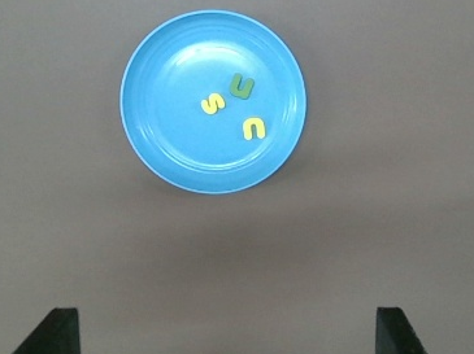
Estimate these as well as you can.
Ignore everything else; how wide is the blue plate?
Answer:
roughly 7.7 inches
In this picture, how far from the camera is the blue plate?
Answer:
roughly 21.7 inches
